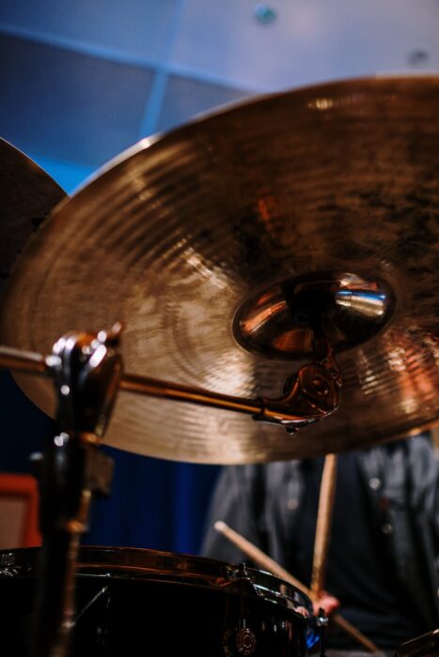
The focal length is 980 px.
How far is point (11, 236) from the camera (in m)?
1.055
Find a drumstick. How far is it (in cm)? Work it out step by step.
Position in the image: (289, 578)
Edges: (217, 522), (381, 653)
Apparent size = √((381 - 217)² + (653 - 522)²) = 210 px
Real size ≈ 33.0 cm
Depth = focal length · real size / apparent size = 980 · 33.0 / 210 = 154.0 cm
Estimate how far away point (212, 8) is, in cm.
166.1
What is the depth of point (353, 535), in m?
1.761
